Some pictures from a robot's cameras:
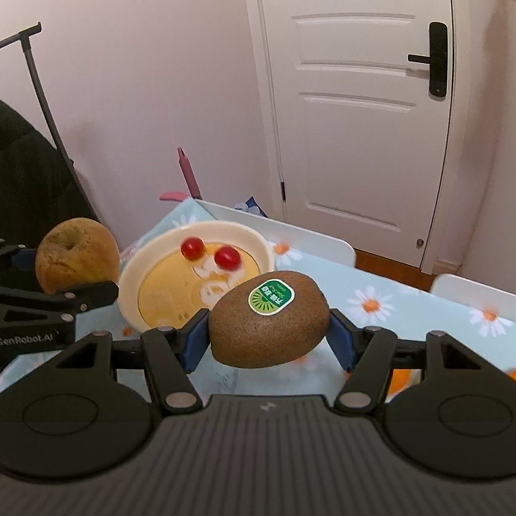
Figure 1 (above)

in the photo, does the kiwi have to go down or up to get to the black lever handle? up
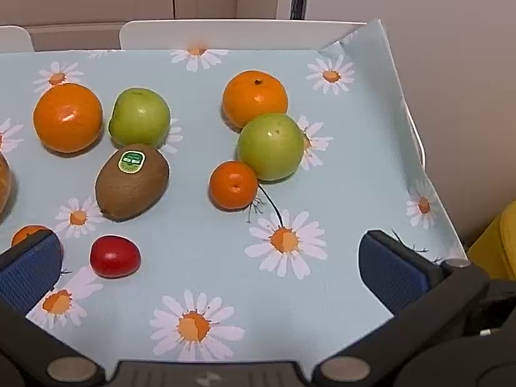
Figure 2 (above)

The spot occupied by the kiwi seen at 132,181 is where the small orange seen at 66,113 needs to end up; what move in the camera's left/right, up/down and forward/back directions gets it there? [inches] right: 2.4 inches; down: 2.0 inches; back: 1.5 inches
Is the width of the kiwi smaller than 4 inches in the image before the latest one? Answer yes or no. yes
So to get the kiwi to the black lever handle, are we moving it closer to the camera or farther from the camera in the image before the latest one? farther
